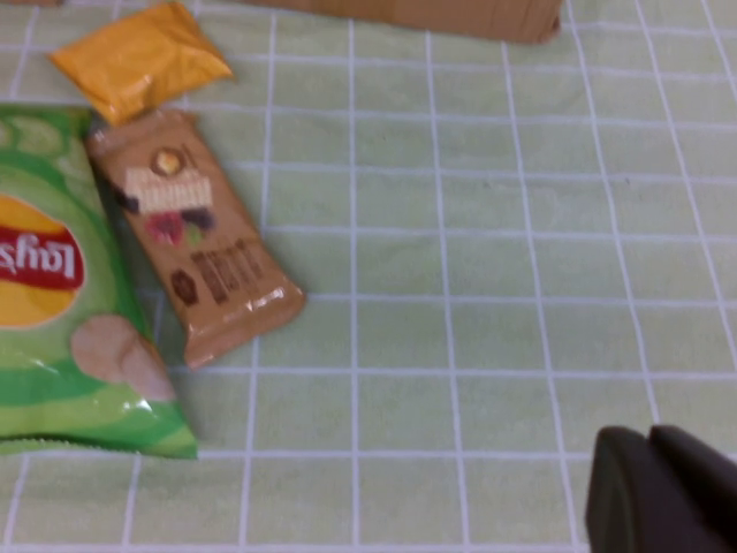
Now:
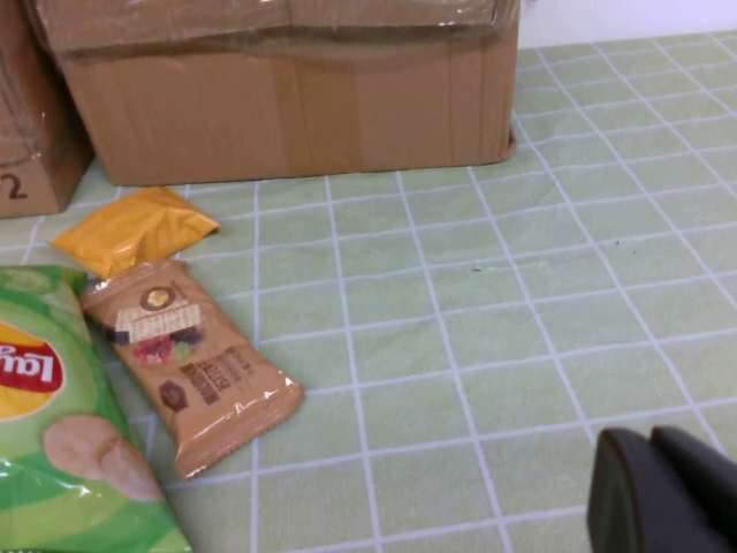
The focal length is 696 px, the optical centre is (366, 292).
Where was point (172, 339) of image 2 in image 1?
[183, 218]
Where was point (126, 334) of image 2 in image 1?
[136, 201]
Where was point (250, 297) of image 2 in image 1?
[259, 171]
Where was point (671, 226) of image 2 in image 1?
[683, 171]
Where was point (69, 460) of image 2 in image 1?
[94, 364]
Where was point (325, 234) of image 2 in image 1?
[342, 104]
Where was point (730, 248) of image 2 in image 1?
[728, 209]
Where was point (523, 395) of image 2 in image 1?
[502, 336]
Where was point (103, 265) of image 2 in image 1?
[109, 105]
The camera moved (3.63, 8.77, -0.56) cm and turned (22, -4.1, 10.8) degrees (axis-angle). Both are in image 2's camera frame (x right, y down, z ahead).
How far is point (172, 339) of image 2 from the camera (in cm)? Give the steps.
Match in image 1: (183, 218)
Lens distortion: small
Without the rotation = (183, 218) rotated by (-22, 4.1, -10.8) degrees = (244, 521)
Parallax in y = 521 − 339 = 182 px
Pixels from centre = 521 − 292 = 229 px
Depth = (focal length × move down − pixels from centre × move ahead) / parallax = (696 × 8.77 − 229 × (-0.56)) / 182 = (6103.92 − (-128.24)) / 182 = 6232.16 / 182 = 34.2 cm
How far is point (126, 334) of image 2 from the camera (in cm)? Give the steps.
Match in image 1: (136, 201)
Lens distortion: small
Without the rotation = (136, 201) rotated by (-22, 4.1, -10.8) degrees = (196, 512)
Parallax in y = 512 − 334 = 178 px
Pixels from centre = 512 − 292 = 220 px
Depth = (focal length × move down − pixels from centre × move ahead) / parallax = (696 × 8.77 − 220 × (-0.56)) / 178 = (6103.92 − (-123.2)) / 178 = 6227.12 / 178 = 35.0 cm
